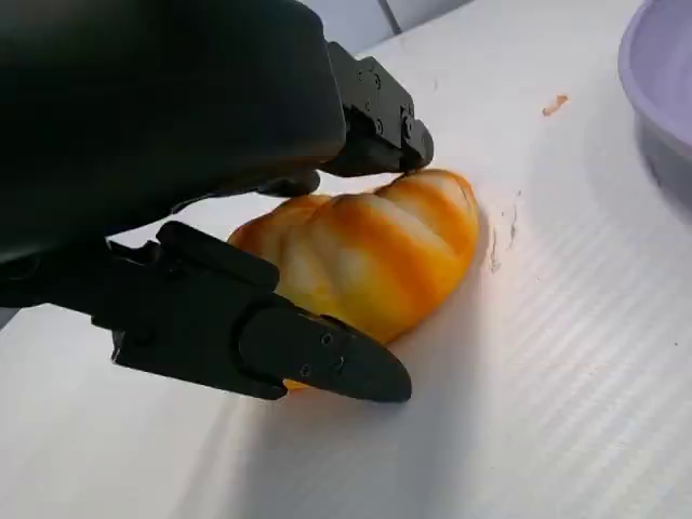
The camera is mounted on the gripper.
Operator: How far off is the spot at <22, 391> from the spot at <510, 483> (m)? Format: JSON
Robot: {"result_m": 0.346}
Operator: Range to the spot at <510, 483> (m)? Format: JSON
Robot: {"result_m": 0.100}
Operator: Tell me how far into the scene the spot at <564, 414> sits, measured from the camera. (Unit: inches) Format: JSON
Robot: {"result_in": 4.1}
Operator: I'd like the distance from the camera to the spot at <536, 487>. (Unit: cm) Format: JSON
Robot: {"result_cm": 9.7}
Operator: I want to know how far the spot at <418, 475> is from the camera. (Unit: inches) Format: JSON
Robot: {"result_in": 4.5}
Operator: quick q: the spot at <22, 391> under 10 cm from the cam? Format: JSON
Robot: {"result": false}
